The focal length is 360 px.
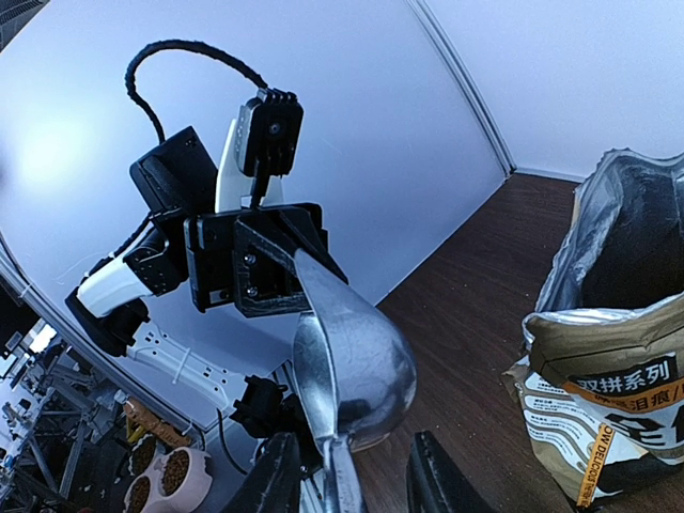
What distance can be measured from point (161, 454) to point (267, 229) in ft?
2.711

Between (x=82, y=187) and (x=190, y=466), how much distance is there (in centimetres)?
58.6

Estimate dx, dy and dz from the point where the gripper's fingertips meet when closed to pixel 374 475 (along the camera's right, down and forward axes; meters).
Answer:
(0.038, 0.264, 0.365)

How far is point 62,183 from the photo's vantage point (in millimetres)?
518

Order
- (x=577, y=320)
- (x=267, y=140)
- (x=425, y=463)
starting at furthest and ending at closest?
(x=267, y=140)
(x=577, y=320)
(x=425, y=463)

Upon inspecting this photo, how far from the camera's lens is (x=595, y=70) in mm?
453

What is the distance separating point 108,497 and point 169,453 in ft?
9.177

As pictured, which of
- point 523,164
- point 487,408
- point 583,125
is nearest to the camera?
point 487,408

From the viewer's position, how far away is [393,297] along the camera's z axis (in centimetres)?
75.1

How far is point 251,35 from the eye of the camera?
0.583m

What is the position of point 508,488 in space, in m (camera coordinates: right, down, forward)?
(0.188, 0.274, 0.333)

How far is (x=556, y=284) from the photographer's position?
0.516 feet

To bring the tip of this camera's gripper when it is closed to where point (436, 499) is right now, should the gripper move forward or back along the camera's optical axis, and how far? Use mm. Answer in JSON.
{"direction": "back", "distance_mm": 30}

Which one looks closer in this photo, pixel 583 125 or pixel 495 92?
pixel 583 125

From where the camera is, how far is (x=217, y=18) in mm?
548

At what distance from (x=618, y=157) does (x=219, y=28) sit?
663 millimetres

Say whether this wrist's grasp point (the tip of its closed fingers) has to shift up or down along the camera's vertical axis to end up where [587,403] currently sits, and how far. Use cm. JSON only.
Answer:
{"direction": "down", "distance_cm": 3.3}

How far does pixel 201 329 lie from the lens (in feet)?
2.334

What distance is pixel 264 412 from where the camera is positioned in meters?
0.521

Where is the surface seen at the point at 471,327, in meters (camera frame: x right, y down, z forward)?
(0.203, 0.120, 0.561)

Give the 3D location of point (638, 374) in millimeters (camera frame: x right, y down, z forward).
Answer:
(134, 55, 123)

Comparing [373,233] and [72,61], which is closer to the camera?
[72,61]

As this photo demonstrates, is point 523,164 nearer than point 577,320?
No

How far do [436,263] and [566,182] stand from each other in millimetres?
338

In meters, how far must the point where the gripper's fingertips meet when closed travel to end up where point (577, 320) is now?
0.104

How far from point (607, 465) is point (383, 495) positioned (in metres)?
0.320

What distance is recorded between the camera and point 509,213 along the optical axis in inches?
28.23
